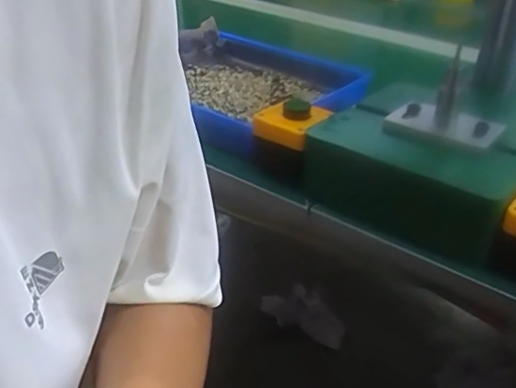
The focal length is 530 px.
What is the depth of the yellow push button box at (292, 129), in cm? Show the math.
Edges: (254, 114), (332, 114)
Actual size ≈ 7.8 cm
Size in the image = 332 - 254 = 78 px
Distance from the camera = focal length × actual size / size in the image = 530 × 7.8 / 78 = 53.0 cm
